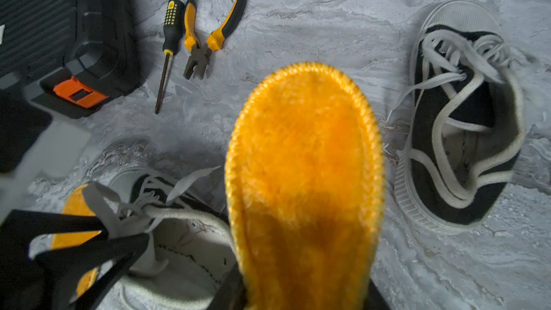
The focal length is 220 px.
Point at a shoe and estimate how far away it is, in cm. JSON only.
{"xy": [438, 170], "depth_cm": 17.3}
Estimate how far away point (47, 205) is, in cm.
31.3
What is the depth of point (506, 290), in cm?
19.6
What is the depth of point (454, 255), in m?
0.210
